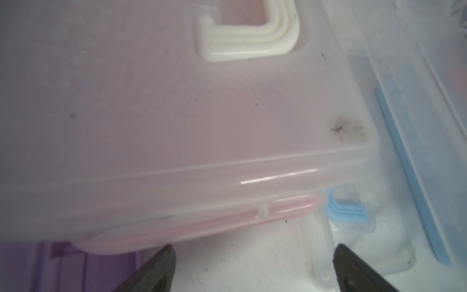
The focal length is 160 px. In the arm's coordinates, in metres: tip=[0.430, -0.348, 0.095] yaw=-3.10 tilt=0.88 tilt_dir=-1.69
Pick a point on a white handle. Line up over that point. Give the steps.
White handle: pixel (226, 43)
Where the gripper would land: (229, 237)
Gap right in the image ~ -0.018 m
Gap up in the image ~ 0.078 m
Image right, in the arm's axes = (cos(yaw), sin(yaw)) = (cos(-3.10), sin(-3.10)) = (-0.999, -0.042)
Image up, in the arm's axes = (-sin(yaw), cos(yaw)) = (0.042, -0.999)
Move = gap right * image right + gap up * image up = -0.018 * (-0.999, -0.042) + 0.078 * (0.042, -0.999) = (0.021, -0.077) m
New position = tip + move = (0.430, -0.348) + (0.021, -0.077) = (0.451, -0.425) m
Length of the move = sqrt(0.021**2 + (-0.077)**2) = 0.080 m
Lined up before the move (within 0.02 m)? 0.080 >= 0.02, so no
